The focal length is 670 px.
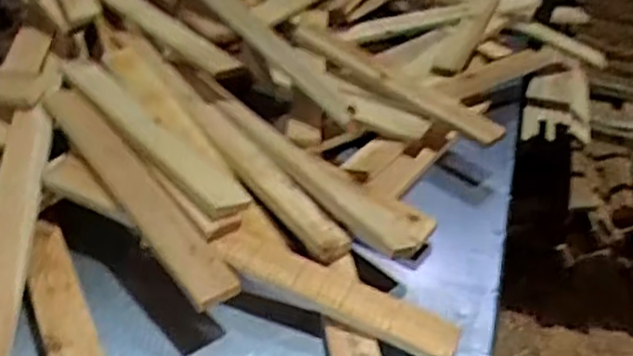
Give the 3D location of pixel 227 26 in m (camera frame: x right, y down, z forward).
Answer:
(-0.142, -0.243, 1.077)

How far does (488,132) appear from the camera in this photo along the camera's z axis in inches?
39.82

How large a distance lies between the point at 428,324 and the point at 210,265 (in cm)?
24.3

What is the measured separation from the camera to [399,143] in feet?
3.377

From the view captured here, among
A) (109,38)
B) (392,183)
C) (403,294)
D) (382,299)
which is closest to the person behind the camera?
(382,299)

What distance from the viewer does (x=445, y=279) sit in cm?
86.0

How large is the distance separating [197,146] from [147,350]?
0.984ft

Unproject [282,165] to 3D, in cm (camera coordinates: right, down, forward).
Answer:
(-4.6, -1.7, 91.0)

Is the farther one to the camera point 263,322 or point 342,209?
point 342,209

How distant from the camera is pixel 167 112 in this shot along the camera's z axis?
0.938 metres

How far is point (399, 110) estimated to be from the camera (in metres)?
1.082

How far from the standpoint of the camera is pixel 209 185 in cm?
86.3

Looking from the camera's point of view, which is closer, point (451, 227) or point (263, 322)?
point (263, 322)

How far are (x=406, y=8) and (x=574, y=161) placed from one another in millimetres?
627

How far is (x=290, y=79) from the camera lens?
1.096 meters

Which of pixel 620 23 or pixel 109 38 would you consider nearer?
pixel 109 38

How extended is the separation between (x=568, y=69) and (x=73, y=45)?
3.841 ft

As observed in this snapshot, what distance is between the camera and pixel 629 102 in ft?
6.711

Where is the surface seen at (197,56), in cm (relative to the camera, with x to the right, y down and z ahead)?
(-18.0, -18.4, 101.5)

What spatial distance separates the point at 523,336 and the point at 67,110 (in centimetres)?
139.3

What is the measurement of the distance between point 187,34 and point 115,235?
0.377 metres

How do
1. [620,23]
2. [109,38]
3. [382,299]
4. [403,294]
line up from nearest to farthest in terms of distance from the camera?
[382,299]
[403,294]
[109,38]
[620,23]

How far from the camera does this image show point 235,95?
3.517 ft
